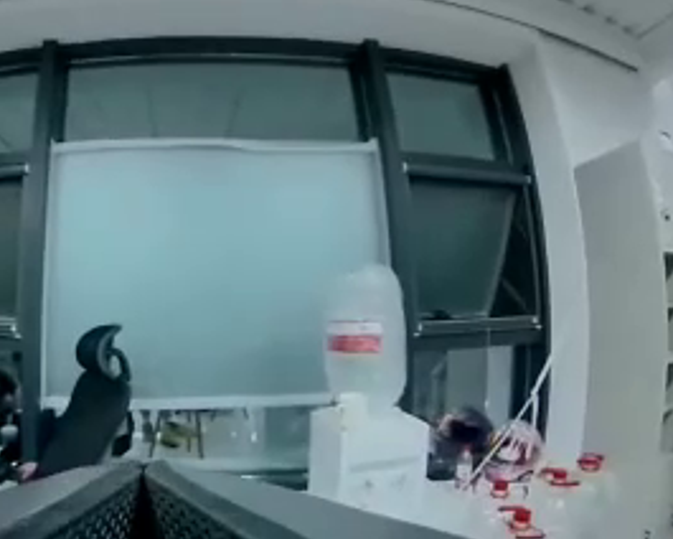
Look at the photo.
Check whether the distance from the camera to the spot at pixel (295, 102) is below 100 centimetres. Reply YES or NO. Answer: NO.
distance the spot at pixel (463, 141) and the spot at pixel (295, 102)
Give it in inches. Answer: It's about 40.2 inches.
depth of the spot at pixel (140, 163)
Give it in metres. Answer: I'd say 1.543 metres.
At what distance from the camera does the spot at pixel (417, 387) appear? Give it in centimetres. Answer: Around 230.8 centimetres.
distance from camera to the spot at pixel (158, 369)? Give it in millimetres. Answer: The camera is 1485 millimetres from the spot at pixel (158, 369).
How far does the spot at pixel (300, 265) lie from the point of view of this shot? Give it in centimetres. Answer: Around 178.5 centimetres.
